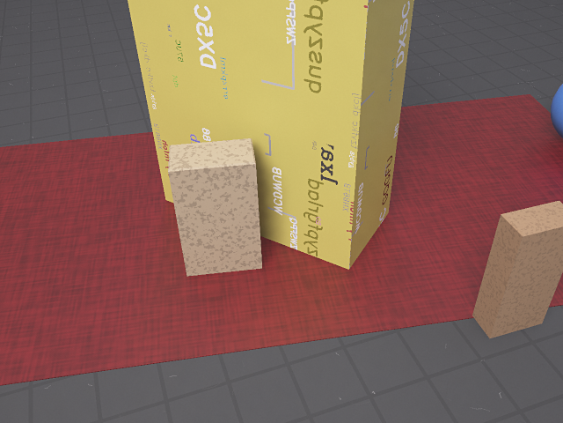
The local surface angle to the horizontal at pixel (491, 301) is 90 degrees.
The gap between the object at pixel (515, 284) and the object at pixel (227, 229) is 11.9 centimetres.
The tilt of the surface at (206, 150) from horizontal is 0 degrees.
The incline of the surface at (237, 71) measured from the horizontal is 90 degrees.
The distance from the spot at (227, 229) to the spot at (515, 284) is 14.9 centimetres.
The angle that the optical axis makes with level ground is 39 degrees.
